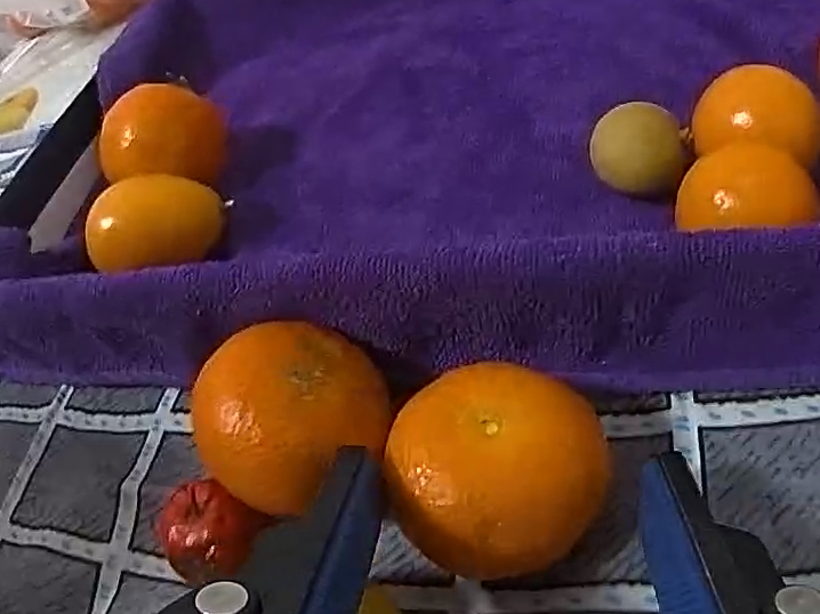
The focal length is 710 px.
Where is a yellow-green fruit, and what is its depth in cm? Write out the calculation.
Pixel: (637, 142)
Edges: (589, 149), (685, 149)
Size in pixels = 685 − 589 = 96 px
Real size ≈ 2.4 cm
Distance from the camera = focal length × real size ÷ size in pixels = 710 × 2.4 ÷ 96 = 17.8 cm
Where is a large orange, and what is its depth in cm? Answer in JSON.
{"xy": [281, 395], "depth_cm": 12.2}
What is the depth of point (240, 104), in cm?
25.2
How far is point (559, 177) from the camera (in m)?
0.190
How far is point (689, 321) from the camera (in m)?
0.130
